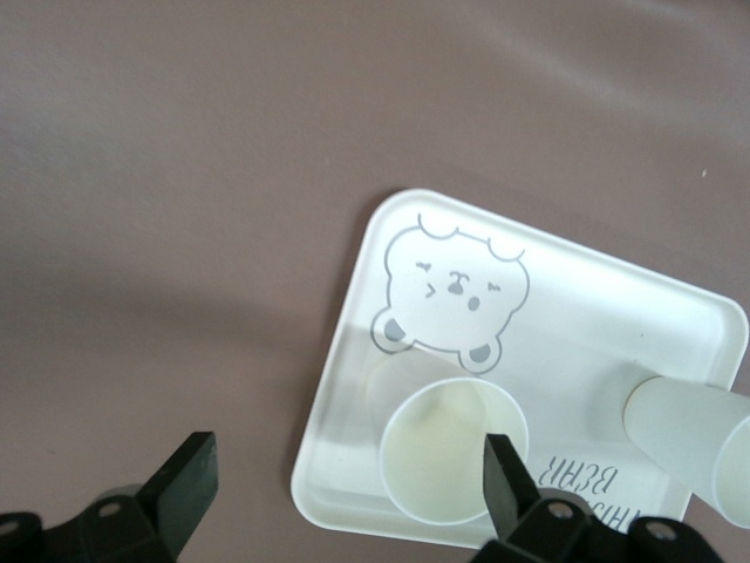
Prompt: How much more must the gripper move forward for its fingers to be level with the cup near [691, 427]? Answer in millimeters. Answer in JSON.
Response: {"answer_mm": 112}

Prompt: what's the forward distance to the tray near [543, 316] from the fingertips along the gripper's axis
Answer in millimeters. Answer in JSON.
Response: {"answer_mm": 150}

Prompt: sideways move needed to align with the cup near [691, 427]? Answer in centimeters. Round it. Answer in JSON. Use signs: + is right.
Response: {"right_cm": 20}

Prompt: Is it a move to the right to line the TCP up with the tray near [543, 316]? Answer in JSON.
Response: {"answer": true}

